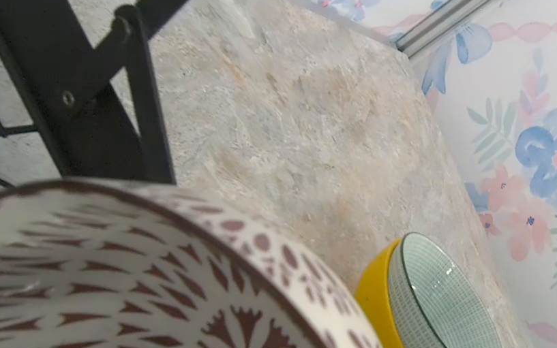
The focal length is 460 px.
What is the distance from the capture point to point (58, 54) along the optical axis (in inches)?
7.84

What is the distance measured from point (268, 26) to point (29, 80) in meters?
0.254

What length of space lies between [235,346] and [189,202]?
0.054m

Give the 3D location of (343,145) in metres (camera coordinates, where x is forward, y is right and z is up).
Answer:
(0.432, 0.064, 0.025)

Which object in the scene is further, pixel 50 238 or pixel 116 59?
pixel 116 59

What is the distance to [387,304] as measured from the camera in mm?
278

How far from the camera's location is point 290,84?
1.348 ft

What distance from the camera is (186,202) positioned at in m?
0.084

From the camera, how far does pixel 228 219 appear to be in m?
0.082

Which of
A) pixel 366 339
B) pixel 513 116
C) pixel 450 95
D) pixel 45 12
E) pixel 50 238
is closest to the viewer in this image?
pixel 366 339

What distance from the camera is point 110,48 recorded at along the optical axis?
17.3cm

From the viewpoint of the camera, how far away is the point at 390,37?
0.682m

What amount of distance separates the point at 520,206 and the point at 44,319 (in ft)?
2.114

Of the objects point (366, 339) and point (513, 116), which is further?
point (513, 116)

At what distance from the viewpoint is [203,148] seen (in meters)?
0.310

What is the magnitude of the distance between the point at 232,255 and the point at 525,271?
66.8 cm

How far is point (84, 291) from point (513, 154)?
0.640 m

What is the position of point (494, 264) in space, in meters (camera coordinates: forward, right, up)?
(0.571, 0.292, -0.117)

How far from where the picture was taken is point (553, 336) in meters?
0.590

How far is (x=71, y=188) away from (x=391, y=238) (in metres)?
0.362

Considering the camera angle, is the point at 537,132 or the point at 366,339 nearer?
the point at 366,339

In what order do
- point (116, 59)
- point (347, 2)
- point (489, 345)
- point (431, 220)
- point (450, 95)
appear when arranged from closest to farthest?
point (116, 59) < point (489, 345) < point (431, 220) < point (347, 2) < point (450, 95)

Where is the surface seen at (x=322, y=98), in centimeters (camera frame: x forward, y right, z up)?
(44.0, 4.4, 6.7)
